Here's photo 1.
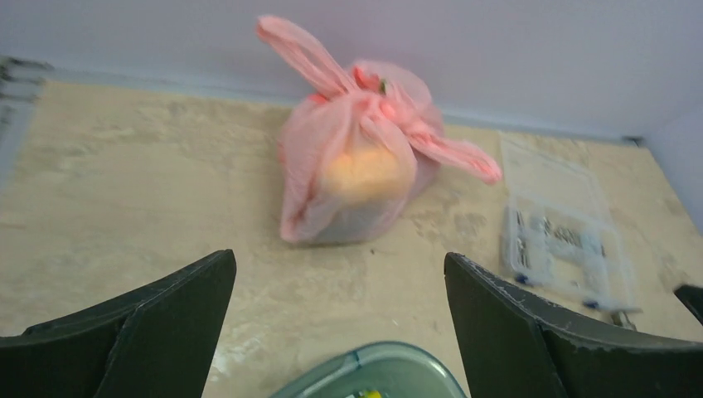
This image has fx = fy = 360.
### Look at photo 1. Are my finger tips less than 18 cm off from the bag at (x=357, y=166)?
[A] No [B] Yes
[A]

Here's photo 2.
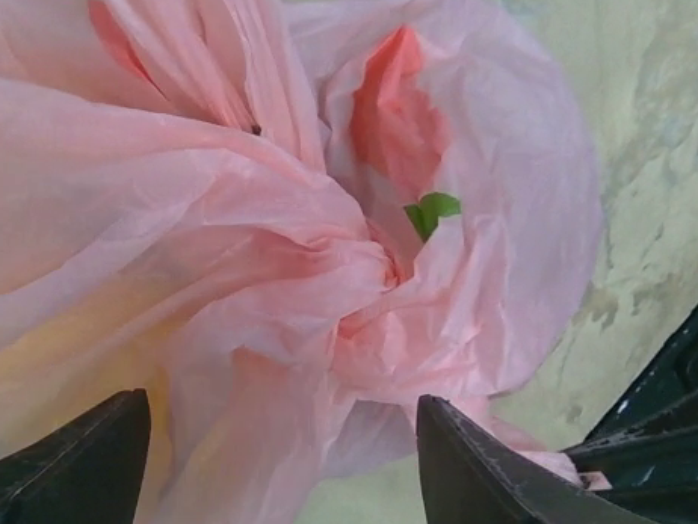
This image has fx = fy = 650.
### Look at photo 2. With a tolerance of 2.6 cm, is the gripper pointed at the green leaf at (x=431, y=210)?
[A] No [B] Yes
[A]

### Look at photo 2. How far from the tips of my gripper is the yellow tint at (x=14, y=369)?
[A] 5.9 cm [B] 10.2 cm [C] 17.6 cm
[A]

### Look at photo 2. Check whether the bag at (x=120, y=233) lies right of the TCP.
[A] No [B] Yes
[A]

